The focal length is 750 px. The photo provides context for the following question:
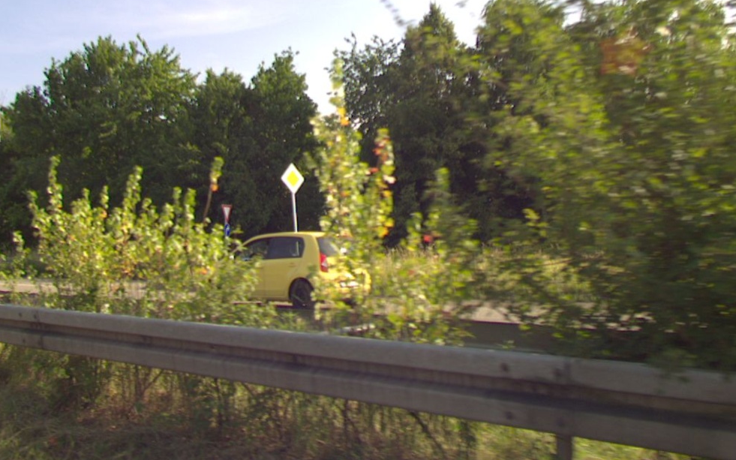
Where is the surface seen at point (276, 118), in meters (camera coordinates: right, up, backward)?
(-4.81, 5.65, -38.78)

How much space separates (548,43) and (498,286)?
1.13 metres

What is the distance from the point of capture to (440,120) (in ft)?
126

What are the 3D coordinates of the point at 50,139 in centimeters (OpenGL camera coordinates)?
(-1856, 516, -4275)

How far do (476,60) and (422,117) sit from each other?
119 feet

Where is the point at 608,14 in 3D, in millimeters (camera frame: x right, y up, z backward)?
(841, 739, -2706)

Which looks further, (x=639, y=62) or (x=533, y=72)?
(x=533, y=72)

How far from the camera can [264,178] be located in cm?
3986

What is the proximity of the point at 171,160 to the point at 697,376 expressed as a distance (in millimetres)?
35321

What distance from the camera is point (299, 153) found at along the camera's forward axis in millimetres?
39960

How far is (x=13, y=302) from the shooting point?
267 inches

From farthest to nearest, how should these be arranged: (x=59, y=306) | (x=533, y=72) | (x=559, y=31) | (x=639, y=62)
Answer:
(x=59, y=306)
(x=559, y=31)
(x=533, y=72)
(x=639, y=62)

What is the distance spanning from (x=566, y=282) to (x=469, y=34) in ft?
3.98

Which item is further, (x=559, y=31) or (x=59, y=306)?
(x=59, y=306)

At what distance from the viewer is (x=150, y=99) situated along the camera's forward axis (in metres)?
40.7

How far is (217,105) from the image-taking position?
123 feet

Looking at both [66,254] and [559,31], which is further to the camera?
[66,254]

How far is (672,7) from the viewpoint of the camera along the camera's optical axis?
299 centimetres

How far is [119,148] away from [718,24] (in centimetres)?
4245

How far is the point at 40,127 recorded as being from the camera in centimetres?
4304

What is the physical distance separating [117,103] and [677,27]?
133 feet

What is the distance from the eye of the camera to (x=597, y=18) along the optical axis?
2.69 m

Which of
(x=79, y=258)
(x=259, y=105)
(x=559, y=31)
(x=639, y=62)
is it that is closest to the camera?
(x=639, y=62)
